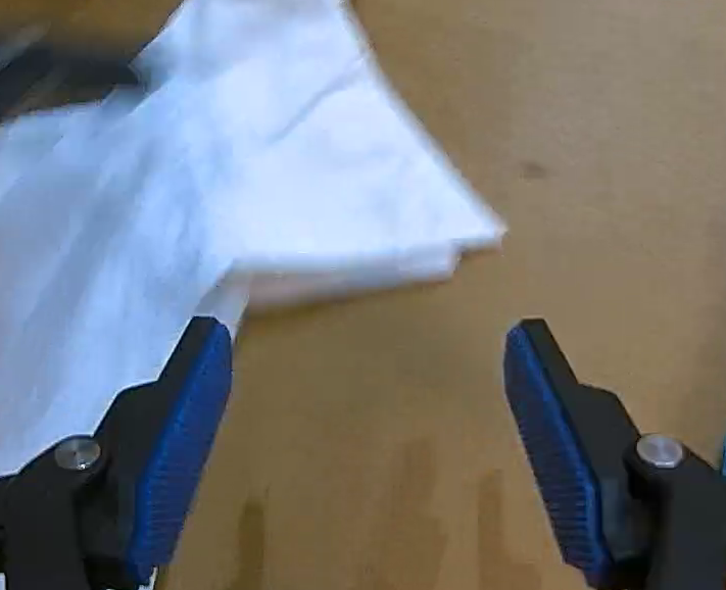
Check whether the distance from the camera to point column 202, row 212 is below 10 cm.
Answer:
no
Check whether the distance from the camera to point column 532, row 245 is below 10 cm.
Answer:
no
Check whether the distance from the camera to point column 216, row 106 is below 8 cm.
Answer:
no
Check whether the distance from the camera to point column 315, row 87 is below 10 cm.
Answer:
no
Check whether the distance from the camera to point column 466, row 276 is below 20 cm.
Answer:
yes
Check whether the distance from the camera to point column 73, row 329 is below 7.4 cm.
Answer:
no
